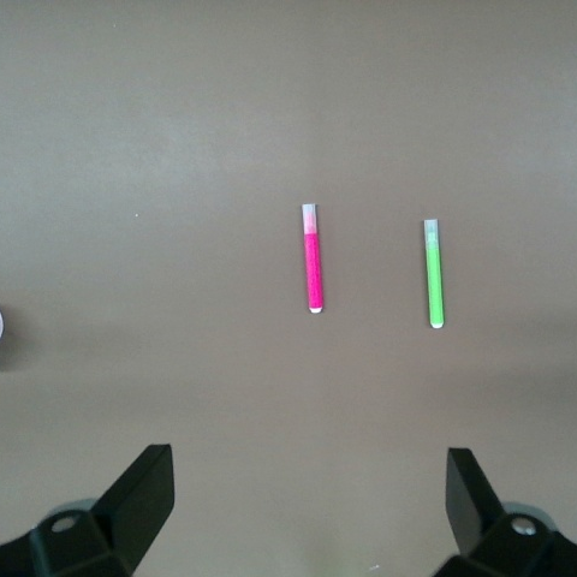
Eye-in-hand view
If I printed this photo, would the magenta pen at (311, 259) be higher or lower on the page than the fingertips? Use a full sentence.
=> The magenta pen at (311, 259) is higher in the photo.
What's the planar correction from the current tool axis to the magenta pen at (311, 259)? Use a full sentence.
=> To center the magenta pen at (311, 259) on the tool axis, the gripper moves 1.1 in to the left and 2.0 in up.
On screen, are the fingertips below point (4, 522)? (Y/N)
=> N.
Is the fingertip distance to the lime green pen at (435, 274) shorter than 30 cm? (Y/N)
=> N.
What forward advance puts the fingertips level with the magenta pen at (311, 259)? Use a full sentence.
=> In the gripper's forward direction, the gap from the tips to the magenta pen at (311, 259) measures 16.5 in.
